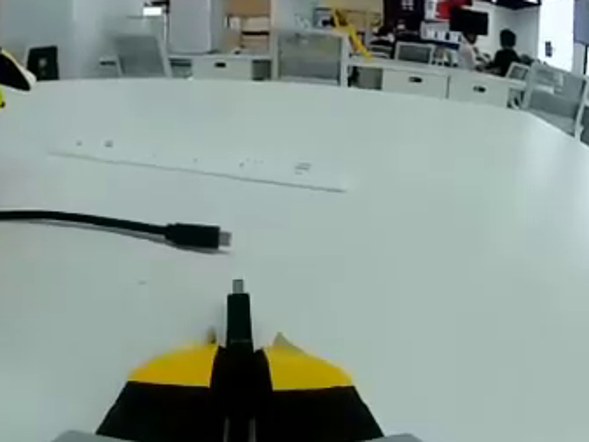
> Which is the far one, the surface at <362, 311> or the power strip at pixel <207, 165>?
power strip at pixel <207, 165>
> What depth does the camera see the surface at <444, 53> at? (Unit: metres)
3.657
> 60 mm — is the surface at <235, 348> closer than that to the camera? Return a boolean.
false
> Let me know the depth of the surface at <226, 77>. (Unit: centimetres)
207.3
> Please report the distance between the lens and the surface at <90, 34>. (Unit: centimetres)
226.8
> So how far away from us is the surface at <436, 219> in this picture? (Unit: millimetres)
240
